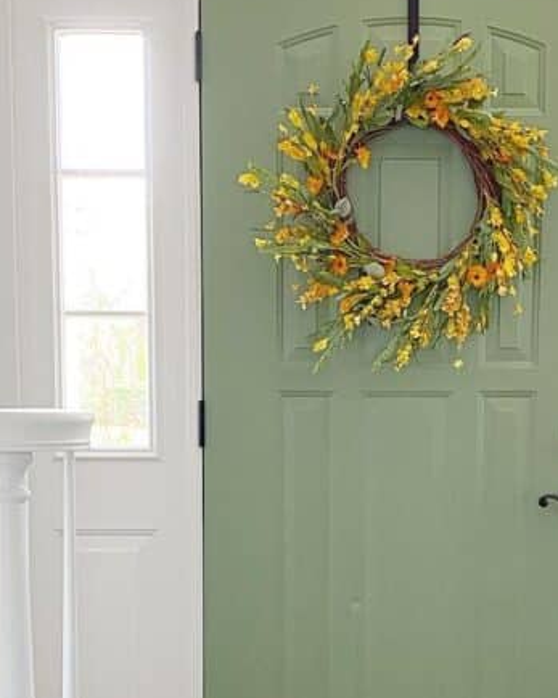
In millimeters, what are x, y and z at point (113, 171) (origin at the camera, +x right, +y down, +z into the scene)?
(-399, -429, 3035)

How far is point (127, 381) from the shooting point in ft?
10.1

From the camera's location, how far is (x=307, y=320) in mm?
3024

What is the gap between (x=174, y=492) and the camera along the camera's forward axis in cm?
306

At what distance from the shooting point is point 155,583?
3070mm

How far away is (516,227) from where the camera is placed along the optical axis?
2.91m

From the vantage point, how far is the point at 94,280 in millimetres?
3059

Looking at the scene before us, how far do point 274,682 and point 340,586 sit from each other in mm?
289

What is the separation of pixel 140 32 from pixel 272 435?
3.34 ft

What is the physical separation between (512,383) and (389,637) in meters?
0.69

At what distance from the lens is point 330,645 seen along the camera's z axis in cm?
306

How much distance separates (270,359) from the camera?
9.95 feet

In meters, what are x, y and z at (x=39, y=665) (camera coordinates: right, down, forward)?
(-0.59, 0.78, 3.10)

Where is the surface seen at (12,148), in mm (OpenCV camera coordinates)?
(-634, -476, 2996)

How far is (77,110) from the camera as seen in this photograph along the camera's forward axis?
303 centimetres

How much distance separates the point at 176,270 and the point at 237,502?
0.58 meters

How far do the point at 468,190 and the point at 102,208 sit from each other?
89 cm

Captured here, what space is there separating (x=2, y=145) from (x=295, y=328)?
0.82 metres
